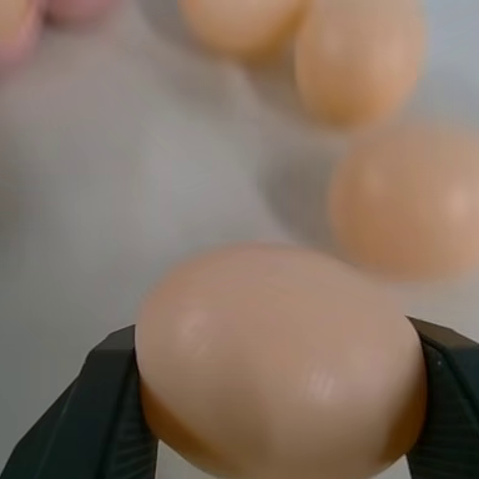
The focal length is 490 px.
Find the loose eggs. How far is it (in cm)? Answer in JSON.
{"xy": [280, 364], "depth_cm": 7.1}
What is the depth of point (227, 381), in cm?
7.0
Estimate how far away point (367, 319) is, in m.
0.077
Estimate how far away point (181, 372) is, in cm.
7.2
